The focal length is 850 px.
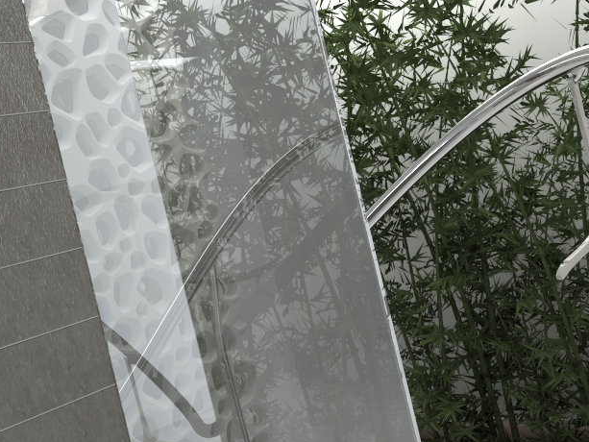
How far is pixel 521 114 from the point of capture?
199 inches

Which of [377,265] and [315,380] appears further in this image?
[377,265]

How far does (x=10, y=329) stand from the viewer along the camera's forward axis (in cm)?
147

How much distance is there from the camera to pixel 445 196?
4839 millimetres

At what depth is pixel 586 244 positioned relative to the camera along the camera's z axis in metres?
2.53

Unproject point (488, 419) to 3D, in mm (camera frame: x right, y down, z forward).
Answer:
(1097, 1124, 4928)

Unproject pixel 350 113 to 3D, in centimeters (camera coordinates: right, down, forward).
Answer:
(34, -65, 518)

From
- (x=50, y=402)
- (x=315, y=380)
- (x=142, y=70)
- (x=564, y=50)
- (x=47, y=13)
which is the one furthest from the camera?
(x=564, y=50)

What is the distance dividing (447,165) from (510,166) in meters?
0.82

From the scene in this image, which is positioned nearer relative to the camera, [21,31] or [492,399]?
[21,31]

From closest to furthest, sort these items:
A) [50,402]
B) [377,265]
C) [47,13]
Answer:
1. [50,402]
2. [47,13]
3. [377,265]

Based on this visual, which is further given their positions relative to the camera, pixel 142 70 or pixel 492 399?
pixel 492 399

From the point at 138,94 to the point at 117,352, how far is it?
531 mm

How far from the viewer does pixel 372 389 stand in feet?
7.13

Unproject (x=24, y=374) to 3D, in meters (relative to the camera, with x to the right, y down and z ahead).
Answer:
(-0.47, 0.27, 1.47)

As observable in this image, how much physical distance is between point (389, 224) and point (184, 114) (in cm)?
335

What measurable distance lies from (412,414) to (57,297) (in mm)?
1112

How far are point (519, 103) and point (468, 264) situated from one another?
3.00ft

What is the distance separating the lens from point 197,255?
181cm

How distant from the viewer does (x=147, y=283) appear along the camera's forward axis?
170 centimetres

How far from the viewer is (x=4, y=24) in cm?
154

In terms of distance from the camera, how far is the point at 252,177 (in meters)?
1.97

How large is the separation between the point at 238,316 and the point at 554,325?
3.73 meters
